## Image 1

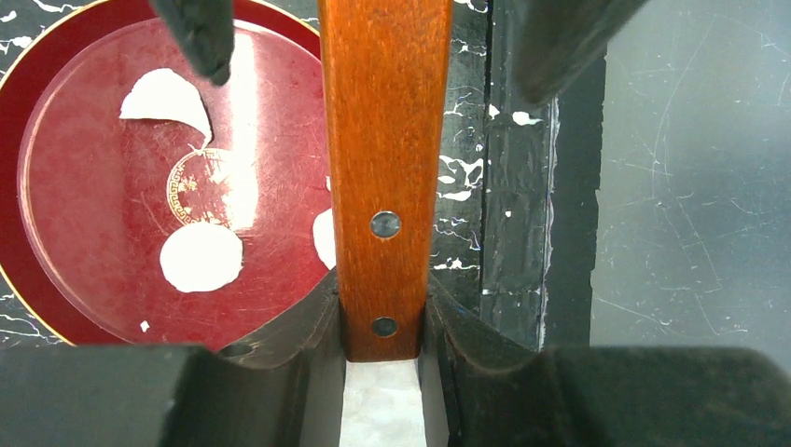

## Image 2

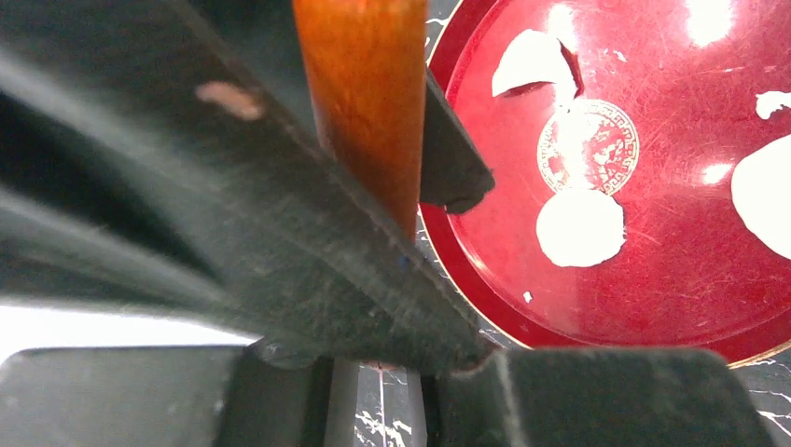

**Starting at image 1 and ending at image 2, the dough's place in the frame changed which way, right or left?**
right

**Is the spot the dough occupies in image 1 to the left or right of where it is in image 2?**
left

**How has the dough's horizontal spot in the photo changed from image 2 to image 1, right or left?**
left

